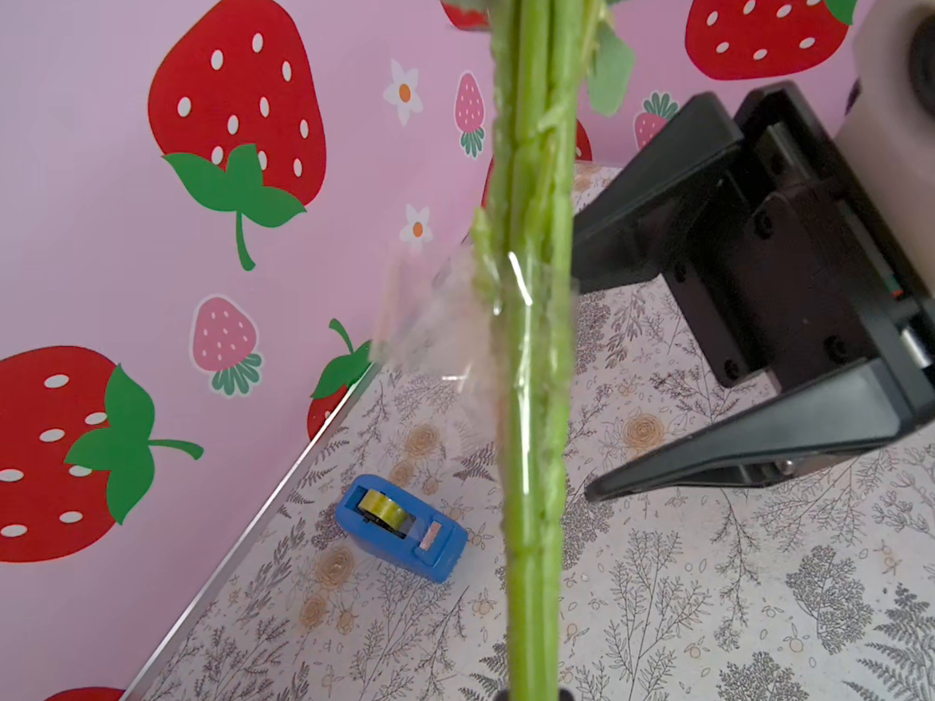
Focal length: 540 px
What's the actual width across the blue tape dispenser? Reply in plain English.
Best guess: 0.059 meters.
